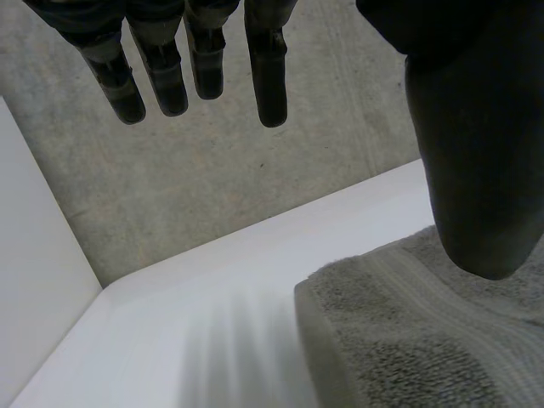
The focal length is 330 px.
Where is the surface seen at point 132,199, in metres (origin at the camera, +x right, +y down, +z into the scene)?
(-0.253, -0.014, 0.599)

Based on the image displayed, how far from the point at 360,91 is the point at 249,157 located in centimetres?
24.7

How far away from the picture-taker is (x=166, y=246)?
62.3cm

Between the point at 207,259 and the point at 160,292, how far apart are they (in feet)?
0.32

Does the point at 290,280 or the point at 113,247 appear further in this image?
the point at 113,247

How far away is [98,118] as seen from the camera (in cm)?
56.7

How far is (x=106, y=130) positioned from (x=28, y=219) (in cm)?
19.0

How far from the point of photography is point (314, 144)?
2.087 ft

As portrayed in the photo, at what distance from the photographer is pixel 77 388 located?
32.0 cm

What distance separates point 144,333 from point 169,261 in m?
0.24

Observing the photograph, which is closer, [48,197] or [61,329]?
[61,329]

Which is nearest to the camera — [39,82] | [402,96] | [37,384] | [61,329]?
[37,384]

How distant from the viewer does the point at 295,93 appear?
0.61 meters

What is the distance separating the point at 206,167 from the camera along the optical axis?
0.61 meters

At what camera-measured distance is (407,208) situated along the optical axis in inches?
17.85

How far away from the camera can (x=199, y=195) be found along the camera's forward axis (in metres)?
0.62

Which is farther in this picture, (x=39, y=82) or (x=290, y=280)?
(x=39, y=82)

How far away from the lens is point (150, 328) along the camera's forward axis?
384mm

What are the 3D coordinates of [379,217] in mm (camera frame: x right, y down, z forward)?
(147, 14, 461)

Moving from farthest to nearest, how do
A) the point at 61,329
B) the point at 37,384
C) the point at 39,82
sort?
1. the point at 39,82
2. the point at 61,329
3. the point at 37,384

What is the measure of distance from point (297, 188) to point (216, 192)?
0.15 metres

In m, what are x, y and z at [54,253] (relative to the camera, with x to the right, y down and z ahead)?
(-0.334, 0.072, 0.507)

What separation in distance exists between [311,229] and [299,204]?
0.467 ft
